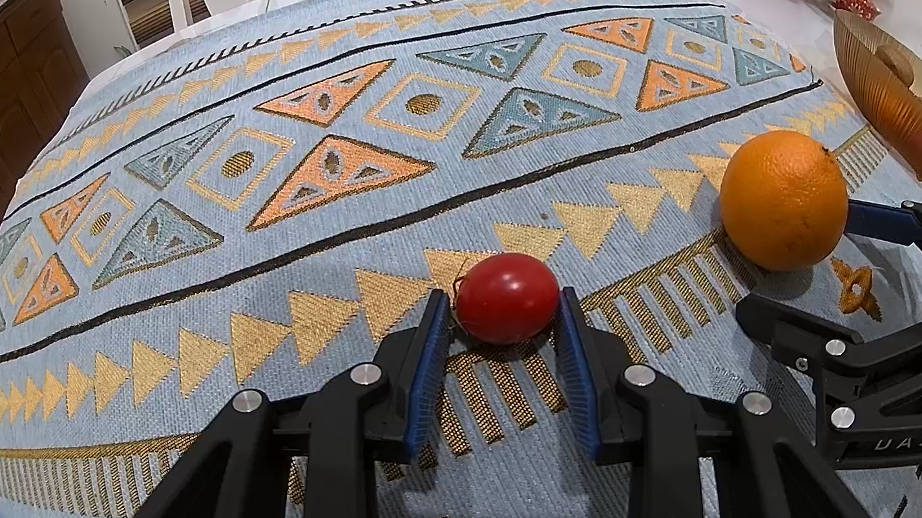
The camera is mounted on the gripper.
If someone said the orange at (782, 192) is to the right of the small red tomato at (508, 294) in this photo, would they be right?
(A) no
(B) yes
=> B
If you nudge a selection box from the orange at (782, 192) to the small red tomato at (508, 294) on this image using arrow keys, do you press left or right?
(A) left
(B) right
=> A
